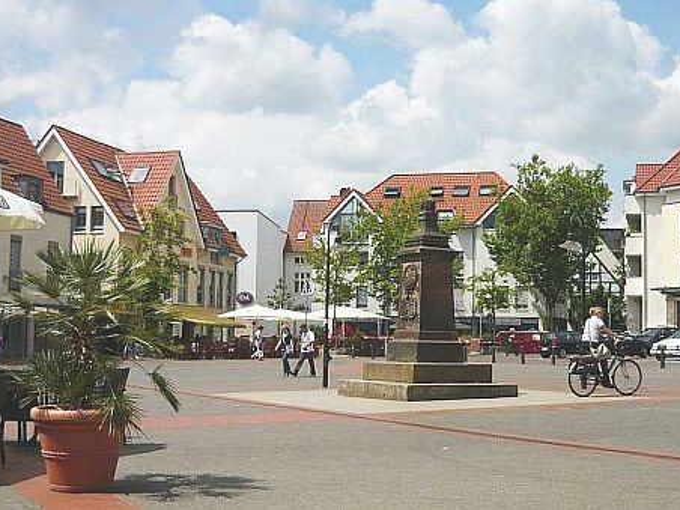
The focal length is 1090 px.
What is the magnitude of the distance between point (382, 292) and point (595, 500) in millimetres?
61536

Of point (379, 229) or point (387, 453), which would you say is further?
point (379, 229)

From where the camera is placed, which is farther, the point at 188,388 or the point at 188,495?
the point at 188,388

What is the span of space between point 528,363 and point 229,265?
32.6 metres

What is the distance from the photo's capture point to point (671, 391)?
80.3ft

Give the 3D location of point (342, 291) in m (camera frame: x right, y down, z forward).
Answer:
(0.15, 2.34, 70.38)

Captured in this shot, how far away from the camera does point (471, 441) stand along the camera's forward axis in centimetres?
1389

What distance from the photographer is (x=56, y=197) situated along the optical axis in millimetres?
53543

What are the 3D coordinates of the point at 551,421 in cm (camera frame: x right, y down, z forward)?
(325, 257, 1672)

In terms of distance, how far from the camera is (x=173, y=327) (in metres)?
9.15

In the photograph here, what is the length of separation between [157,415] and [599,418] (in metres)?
7.09

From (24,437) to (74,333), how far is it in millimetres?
4478

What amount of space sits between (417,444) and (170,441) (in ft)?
10.2

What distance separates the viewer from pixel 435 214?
22.9 metres

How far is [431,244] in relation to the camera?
22253 millimetres

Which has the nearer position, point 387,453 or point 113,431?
point 113,431

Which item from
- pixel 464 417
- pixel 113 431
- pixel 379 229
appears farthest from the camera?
pixel 379 229

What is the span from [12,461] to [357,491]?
12.9 ft

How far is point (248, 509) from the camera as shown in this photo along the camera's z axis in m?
8.66

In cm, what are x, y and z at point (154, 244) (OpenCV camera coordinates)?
(-915, -52, 5349)

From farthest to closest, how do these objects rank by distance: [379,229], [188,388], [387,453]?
[379,229] → [188,388] → [387,453]

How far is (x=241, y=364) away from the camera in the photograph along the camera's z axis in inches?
1807

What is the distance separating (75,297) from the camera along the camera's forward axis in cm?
901
